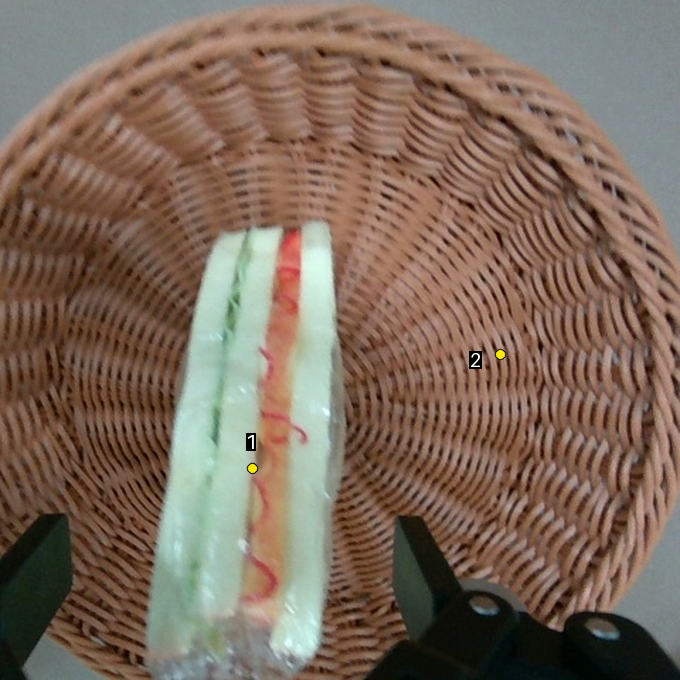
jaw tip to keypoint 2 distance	141 millimetres
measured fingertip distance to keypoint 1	17 millimetres
